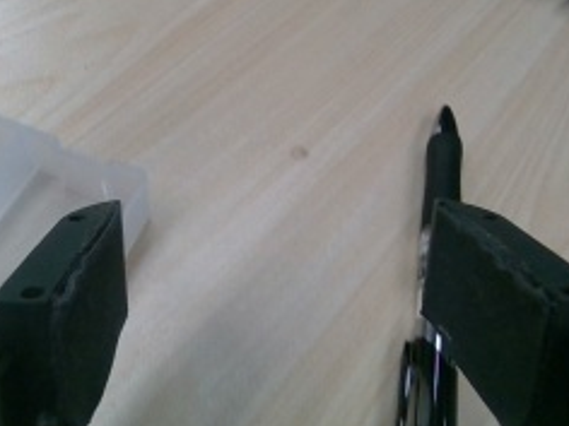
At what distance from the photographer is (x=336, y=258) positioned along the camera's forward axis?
0.540ft

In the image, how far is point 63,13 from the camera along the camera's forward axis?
7.97 inches

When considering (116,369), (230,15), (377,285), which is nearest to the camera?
(116,369)

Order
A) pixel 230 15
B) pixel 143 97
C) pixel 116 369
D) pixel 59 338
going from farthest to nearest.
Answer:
pixel 230 15 > pixel 143 97 > pixel 116 369 > pixel 59 338

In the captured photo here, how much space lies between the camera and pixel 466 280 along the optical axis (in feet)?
0.30

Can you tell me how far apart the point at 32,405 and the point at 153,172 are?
111 millimetres

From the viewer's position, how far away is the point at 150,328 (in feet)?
0.47

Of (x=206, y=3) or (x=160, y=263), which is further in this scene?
(x=206, y=3)

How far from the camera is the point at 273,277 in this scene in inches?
6.22

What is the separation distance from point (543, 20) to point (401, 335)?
172 mm

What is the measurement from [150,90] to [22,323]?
0.14 meters

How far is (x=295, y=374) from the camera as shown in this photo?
0.14m

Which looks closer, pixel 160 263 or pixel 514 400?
pixel 514 400

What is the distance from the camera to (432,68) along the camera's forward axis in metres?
0.22

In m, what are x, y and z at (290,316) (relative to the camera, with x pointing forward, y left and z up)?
(0.153, -0.001, -0.030)

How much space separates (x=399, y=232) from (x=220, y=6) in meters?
0.12

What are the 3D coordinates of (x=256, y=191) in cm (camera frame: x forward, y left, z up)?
(17.3, 1.0, 0.7)

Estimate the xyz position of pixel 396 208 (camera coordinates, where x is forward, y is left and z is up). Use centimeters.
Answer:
(17.8, -3.6, 0.2)

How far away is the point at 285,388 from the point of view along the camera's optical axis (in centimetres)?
14.2

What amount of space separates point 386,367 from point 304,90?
0.343ft

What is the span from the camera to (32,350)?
0.215ft

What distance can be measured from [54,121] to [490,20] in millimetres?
190

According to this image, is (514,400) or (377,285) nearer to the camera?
(514,400)
